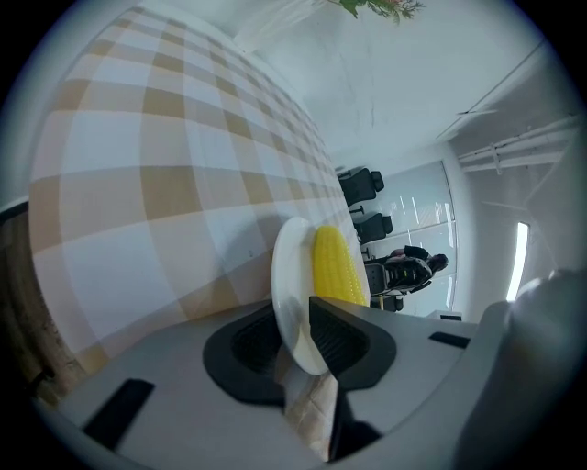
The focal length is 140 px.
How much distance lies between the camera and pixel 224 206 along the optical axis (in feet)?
0.276

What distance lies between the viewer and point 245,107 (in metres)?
0.125

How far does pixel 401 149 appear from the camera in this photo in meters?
1.398

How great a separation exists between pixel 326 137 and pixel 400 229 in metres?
2.174

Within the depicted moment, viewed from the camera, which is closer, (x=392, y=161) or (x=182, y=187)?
(x=182, y=187)

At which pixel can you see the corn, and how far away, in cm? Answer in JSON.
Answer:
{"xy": [336, 266], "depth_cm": 13.6}

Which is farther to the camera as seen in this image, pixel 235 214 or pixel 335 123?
pixel 335 123

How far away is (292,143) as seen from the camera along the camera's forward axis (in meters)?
0.210

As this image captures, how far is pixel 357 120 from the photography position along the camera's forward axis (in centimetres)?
68.7

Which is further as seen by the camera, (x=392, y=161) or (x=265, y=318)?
(x=392, y=161)

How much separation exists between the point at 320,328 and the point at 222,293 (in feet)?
0.224

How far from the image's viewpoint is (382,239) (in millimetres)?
2217

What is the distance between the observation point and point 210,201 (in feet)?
0.250

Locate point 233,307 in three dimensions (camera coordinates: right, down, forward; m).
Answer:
(-0.038, 0.045, 0.071)

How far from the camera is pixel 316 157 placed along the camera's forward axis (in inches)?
12.52

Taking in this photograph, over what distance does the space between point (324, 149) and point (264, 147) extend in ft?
1.216

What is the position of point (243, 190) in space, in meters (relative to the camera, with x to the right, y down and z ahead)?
(-0.042, -0.032, 0.101)

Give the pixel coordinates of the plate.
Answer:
(292, 285)

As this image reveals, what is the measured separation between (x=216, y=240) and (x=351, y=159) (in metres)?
1.769
